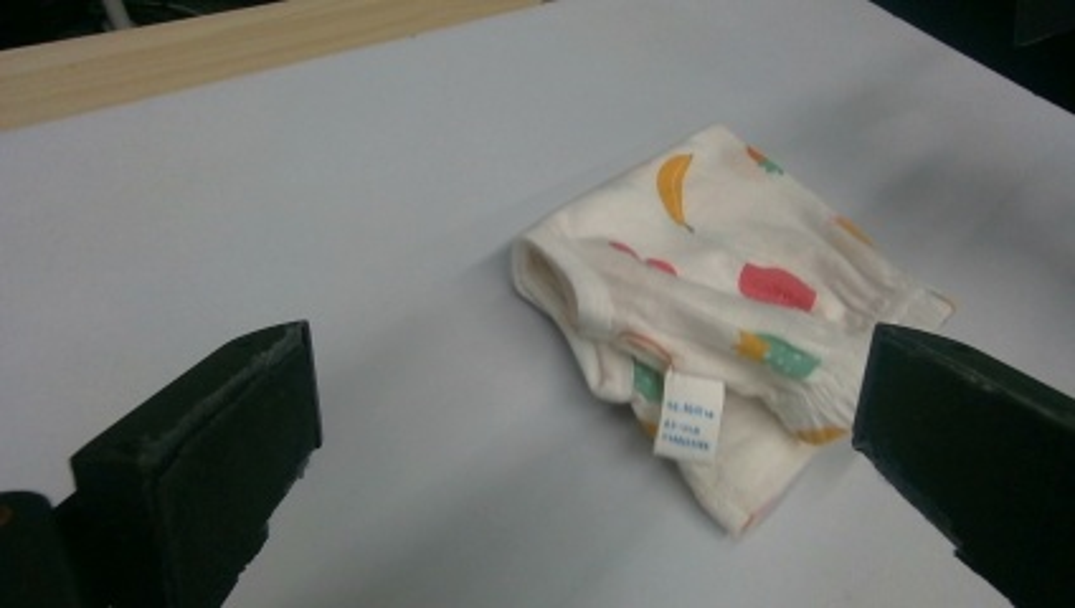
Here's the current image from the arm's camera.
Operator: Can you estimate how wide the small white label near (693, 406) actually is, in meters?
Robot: ~0.020 m
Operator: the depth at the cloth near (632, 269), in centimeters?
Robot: ~19.9 cm
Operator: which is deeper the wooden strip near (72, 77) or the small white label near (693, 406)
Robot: the wooden strip
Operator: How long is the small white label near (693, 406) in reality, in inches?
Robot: ~1.1 in
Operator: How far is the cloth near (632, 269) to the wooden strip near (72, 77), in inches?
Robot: ~11.9 in
